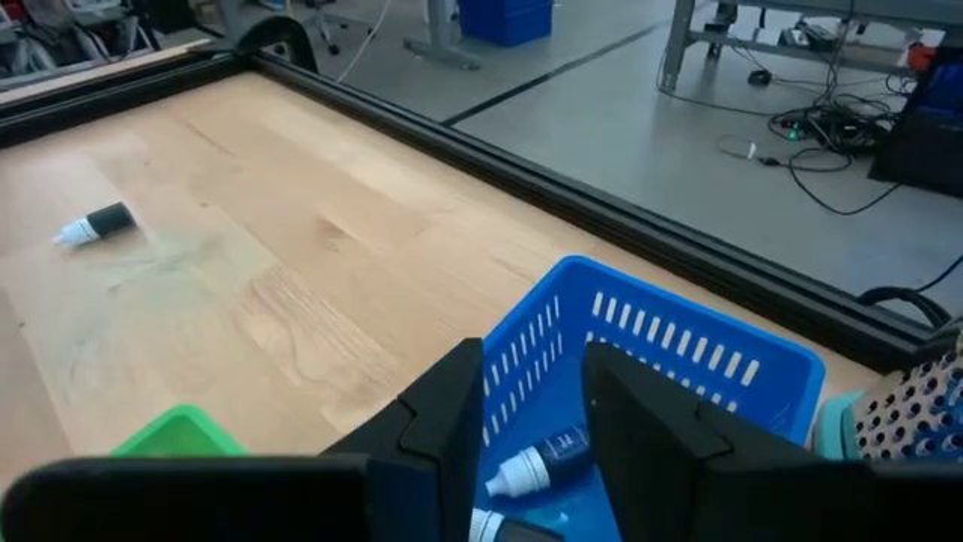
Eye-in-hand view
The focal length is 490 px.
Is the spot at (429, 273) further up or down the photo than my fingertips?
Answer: up
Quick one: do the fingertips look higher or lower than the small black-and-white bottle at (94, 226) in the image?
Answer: lower
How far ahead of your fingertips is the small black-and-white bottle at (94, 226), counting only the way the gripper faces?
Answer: 0.242 m
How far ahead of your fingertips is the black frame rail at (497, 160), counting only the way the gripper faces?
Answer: 0.300 m
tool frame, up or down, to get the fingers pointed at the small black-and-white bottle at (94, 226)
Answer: down
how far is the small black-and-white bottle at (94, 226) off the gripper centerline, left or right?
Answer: 0.293 m left
